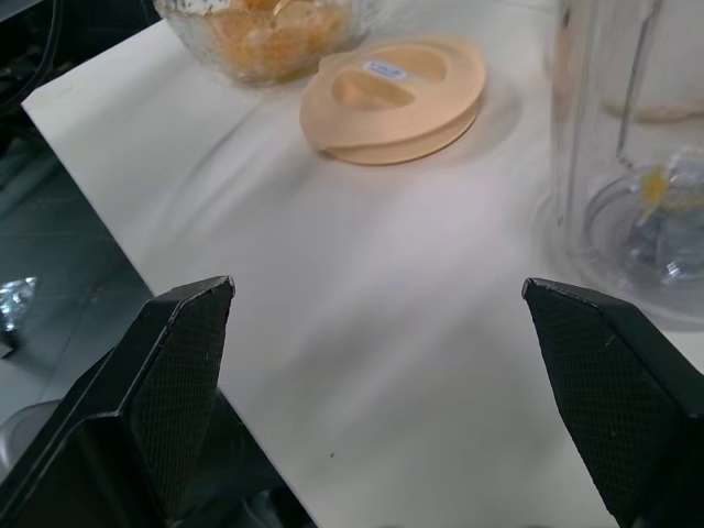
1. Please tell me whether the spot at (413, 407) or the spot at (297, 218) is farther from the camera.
spot at (297, 218)
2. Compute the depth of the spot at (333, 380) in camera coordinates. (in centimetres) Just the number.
19.4
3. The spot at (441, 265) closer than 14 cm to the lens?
no
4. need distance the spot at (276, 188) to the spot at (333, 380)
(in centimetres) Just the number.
14.3
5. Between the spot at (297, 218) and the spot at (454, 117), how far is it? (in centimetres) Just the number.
11.6
